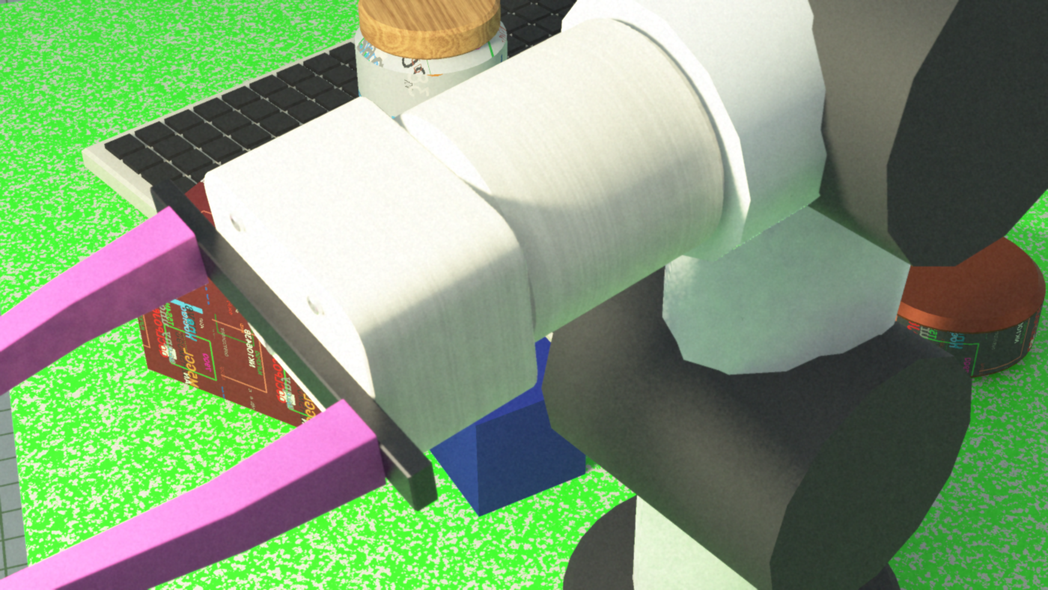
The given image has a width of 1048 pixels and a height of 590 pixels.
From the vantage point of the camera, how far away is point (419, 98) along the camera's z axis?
0.761 meters

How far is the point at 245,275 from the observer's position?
373 mm

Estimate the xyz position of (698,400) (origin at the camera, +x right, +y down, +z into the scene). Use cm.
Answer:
(5.4, 3.3, 50.4)

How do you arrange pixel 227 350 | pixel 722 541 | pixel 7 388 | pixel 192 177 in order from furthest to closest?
pixel 192 177
pixel 227 350
pixel 722 541
pixel 7 388

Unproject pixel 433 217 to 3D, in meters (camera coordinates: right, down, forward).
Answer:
(-0.020, -0.017, 0.350)

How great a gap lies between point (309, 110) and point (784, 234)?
0.489 meters

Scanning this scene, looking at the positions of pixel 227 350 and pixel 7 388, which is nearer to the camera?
pixel 7 388

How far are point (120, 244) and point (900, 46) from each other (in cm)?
18.7

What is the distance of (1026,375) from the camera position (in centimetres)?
75.3

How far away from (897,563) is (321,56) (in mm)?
475

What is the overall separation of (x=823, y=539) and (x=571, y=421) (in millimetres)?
95

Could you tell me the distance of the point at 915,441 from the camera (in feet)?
1.700

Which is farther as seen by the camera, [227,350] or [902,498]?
[227,350]

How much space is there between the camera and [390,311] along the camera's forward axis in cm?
33.6

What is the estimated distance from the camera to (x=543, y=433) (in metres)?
0.675

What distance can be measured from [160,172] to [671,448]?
1.443 feet

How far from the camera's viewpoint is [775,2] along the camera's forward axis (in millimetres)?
386

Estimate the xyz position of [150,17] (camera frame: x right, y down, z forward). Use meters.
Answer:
(-0.238, -0.177, 1.033)

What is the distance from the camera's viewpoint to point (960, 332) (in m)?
0.730

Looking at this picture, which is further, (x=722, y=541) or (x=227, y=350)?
(x=227, y=350)

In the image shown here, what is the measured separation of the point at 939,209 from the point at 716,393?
11.8cm

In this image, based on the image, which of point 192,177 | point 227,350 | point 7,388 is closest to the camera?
point 7,388

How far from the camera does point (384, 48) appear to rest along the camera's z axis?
0.755 m
